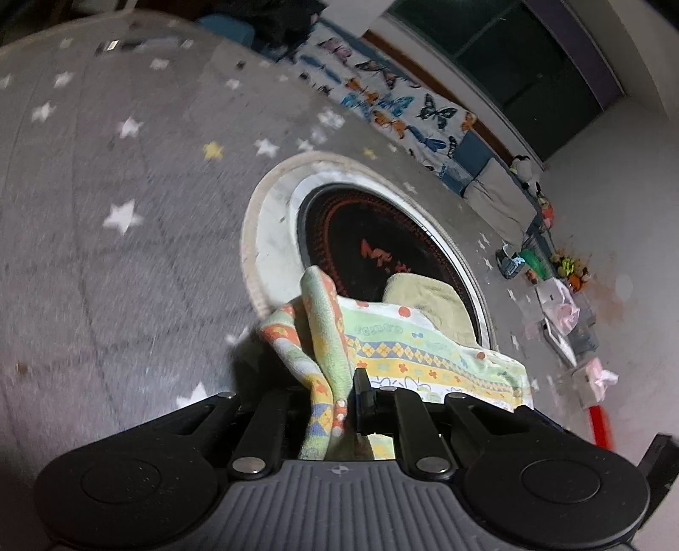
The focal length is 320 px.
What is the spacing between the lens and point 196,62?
0.29 metres

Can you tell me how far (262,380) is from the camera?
6.15 inches

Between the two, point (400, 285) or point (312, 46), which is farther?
point (312, 46)

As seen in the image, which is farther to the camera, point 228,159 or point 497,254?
point 497,254

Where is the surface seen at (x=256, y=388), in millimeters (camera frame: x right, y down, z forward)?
(-43, 46, 152)

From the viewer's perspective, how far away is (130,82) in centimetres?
20.1

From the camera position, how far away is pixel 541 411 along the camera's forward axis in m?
0.34

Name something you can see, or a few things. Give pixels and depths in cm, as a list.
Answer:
- patterned cloth [424, 356]: 20.7 cm
- grey star-printed cover [127, 178]: 16.0 cm

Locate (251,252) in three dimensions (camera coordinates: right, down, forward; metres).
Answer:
(-0.058, -0.029, 0.197)

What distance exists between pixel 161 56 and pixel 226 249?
1.032 ft

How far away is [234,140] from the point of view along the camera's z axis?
0.25 meters

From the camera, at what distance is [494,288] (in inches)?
17.17

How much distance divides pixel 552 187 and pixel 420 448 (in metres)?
3.18

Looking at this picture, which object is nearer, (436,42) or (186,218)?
(186,218)

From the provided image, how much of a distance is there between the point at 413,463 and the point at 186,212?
188 millimetres

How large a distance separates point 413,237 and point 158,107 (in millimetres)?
306

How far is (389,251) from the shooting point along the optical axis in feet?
1.00

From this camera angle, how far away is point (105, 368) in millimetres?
109
